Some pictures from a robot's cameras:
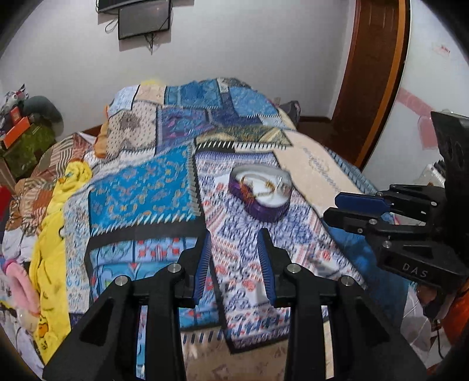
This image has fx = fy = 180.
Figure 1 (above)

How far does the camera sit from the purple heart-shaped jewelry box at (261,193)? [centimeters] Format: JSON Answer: {"value_cm": 26}
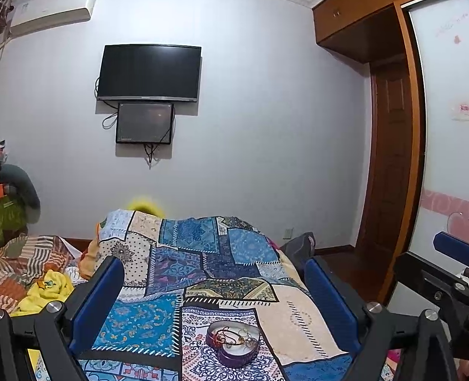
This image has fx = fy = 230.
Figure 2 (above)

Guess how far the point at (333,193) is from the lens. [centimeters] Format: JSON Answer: {"value_cm": 208}
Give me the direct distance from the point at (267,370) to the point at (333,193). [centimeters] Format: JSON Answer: {"value_cm": 201}
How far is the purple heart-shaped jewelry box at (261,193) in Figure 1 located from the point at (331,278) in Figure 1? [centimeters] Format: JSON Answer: {"value_cm": 15}
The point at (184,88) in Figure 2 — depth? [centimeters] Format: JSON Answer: {"value_cm": 148}
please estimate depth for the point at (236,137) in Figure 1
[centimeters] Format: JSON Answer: {"value_cm": 39}
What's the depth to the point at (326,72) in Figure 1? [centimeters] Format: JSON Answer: {"value_cm": 155}
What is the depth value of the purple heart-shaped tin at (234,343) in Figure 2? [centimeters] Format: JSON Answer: {"value_cm": 34}
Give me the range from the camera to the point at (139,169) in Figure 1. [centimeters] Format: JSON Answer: {"value_cm": 31}
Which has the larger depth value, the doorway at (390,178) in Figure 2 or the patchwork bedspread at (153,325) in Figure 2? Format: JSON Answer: {"value": "doorway"}
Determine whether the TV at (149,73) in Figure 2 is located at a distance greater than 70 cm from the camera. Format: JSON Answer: {"value": true}
